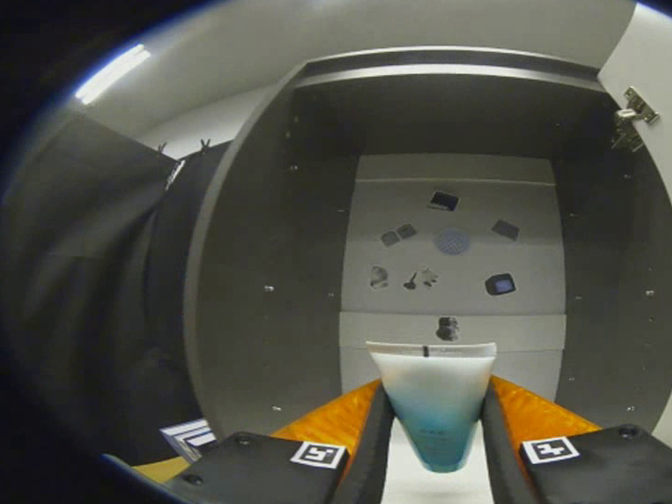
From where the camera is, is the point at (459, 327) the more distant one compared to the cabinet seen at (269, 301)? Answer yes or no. yes
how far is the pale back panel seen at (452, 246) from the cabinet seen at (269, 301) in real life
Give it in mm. roughly 329 mm
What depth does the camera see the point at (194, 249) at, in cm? roughly 22.8 cm
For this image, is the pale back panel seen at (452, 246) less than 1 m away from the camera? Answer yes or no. yes
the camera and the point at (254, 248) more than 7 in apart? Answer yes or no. yes
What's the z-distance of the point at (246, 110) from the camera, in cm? roughly 253.0 cm
